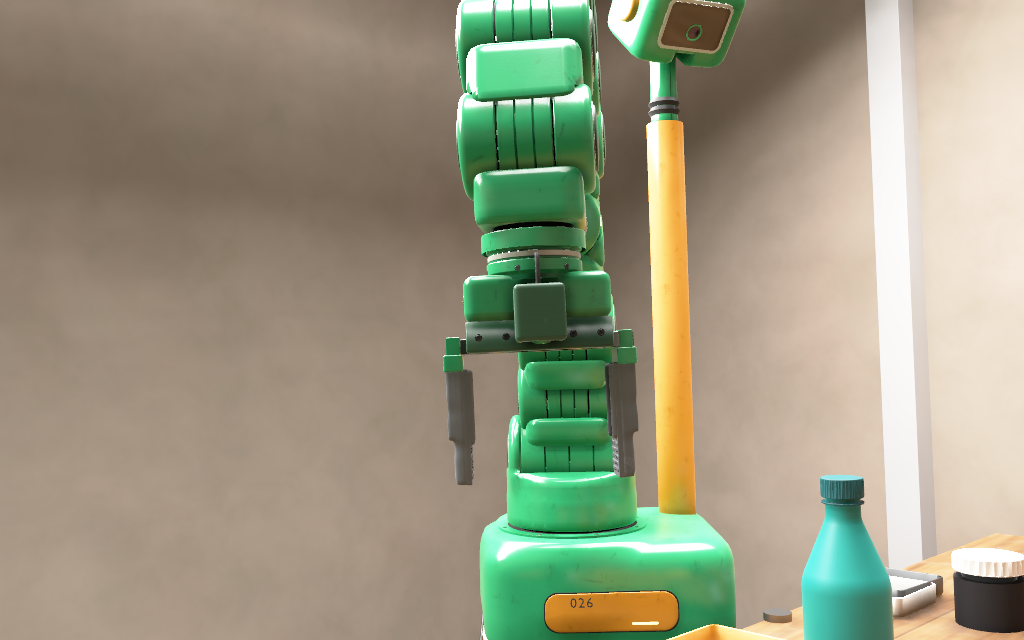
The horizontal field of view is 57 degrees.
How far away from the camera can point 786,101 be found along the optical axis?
3.14m

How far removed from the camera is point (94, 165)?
8.302 feet

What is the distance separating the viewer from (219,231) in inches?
108.88

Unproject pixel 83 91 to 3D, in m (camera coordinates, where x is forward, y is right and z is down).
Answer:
(2.520, -1.144, -0.610)

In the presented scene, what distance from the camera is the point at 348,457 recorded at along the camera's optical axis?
3030 mm

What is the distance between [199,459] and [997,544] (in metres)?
2.07

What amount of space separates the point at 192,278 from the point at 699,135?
1.82 meters

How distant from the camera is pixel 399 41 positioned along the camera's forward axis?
10.670 feet

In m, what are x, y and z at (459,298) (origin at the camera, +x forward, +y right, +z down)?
(3.380, -0.188, -0.077)

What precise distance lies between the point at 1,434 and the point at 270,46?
136.6cm

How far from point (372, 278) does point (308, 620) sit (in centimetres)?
109.8

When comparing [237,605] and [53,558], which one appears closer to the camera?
[53,558]

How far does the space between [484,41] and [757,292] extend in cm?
271.4

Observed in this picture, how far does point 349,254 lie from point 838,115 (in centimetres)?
162.9

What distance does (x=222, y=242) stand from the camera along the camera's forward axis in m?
2.77

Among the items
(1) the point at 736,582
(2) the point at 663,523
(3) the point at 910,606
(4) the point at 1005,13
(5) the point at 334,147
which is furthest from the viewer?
(1) the point at 736,582

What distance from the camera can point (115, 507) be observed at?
252.4 cm

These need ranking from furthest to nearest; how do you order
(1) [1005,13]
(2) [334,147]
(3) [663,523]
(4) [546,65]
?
(2) [334,147] → (1) [1005,13] → (3) [663,523] → (4) [546,65]

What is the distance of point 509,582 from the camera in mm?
1112

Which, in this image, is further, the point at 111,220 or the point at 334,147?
the point at 334,147

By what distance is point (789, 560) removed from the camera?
3.11 metres

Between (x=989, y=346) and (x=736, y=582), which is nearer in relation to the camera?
(x=989, y=346)

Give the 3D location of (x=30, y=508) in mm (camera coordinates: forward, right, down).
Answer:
(2381, -1215, 476)
